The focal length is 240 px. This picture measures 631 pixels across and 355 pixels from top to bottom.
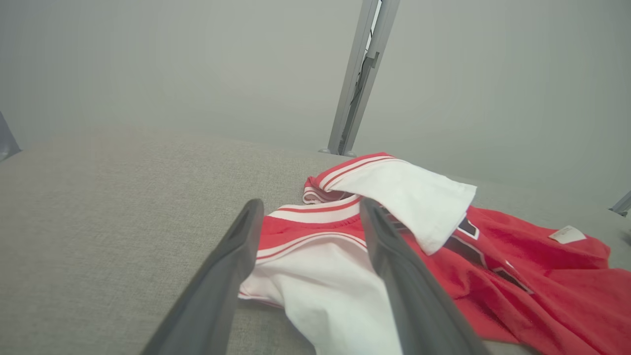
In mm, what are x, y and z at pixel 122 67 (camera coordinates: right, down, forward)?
(-459, -295, 556)

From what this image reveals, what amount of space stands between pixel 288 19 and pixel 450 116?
0.46m

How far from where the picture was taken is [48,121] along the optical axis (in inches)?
24.90

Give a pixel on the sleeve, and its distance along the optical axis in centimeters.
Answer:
[315, 291], 14.0 centimeters

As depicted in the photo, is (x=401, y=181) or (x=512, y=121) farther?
(x=512, y=121)

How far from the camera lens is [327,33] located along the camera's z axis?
0.52 m

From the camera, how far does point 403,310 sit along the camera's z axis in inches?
2.50

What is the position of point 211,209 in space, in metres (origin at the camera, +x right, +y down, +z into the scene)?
(-0.097, 0.018, 0.227)

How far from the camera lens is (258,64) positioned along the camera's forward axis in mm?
555

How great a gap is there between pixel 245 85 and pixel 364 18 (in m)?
0.31

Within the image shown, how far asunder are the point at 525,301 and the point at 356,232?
13.0 centimetres

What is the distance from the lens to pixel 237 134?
0.66m

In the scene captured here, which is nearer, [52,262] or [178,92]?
[52,262]

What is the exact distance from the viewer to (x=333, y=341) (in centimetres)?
12.3

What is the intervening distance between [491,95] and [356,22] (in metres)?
0.39

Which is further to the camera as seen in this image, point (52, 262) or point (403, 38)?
point (403, 38)

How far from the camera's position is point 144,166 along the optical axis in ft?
0.88

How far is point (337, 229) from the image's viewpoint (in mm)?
181
